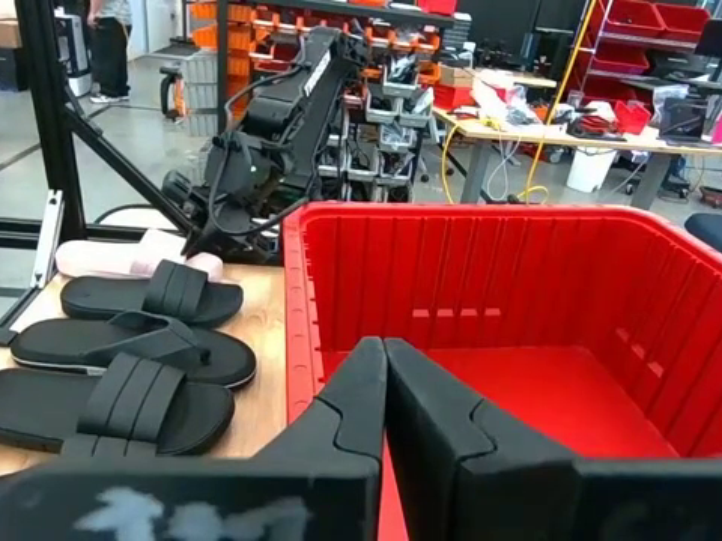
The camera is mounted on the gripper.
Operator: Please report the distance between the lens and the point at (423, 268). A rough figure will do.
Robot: 0.59 m from the camera.
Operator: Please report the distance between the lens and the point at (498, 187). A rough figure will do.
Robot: 2.90 m from the camera.
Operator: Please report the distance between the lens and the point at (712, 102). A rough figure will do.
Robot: 2.94 m from the camera.
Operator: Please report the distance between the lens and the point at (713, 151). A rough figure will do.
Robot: 2.70 m from the camera.
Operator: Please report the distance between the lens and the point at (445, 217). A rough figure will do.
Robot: 0.56 m from the camera.
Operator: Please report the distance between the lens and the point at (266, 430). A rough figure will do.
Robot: 0.51 m from the camera.
